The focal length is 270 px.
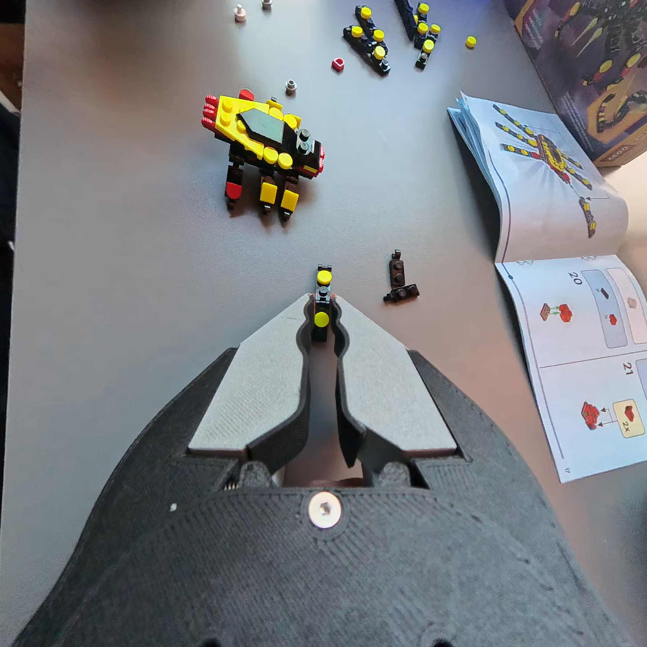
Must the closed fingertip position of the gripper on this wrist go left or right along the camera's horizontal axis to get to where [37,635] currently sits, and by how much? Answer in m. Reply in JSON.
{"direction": "left", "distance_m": 0.041}

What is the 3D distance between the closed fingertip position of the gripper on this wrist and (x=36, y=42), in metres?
0.232

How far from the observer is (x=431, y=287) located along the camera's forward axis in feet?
0.555

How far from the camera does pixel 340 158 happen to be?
0.181 metres

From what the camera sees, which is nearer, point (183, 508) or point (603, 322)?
point (183, 508)

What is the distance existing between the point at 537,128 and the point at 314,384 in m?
0.253

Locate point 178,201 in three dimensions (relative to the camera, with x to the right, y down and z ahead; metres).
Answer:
(-0.083, -0.070, 0.155)

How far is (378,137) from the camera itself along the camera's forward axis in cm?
19.1

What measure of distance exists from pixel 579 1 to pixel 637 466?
325mm

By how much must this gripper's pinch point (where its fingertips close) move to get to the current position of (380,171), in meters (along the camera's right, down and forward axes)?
(0.039, -0.089, 0.031)

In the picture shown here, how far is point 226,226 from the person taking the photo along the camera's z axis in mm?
156

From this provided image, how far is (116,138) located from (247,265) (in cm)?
10.8

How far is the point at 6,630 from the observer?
0.337 feet

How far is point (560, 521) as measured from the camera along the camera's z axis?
0.473 feet

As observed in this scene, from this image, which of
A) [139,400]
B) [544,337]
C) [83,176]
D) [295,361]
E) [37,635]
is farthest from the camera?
[544,337]

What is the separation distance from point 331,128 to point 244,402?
0.193 meters

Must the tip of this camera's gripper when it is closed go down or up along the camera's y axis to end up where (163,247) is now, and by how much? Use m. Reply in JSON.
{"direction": "up", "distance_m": 0.028}

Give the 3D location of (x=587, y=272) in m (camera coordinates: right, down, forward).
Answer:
(0.182, -0.035, 0.187)

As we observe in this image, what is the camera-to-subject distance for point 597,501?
15.3 cm

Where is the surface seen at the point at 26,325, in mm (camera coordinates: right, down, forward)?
(-140, 1, 128)

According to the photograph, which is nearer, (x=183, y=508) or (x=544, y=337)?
(x=183, y=508)

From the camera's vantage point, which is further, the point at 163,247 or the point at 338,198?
the point at 338,198

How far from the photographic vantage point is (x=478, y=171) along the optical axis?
7.81 inches

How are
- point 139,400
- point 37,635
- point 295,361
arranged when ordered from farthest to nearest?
point 139,400
point 295,361
point 37,635

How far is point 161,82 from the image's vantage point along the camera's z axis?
0.172 m

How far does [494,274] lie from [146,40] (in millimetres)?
274

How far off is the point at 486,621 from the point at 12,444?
0.175 m
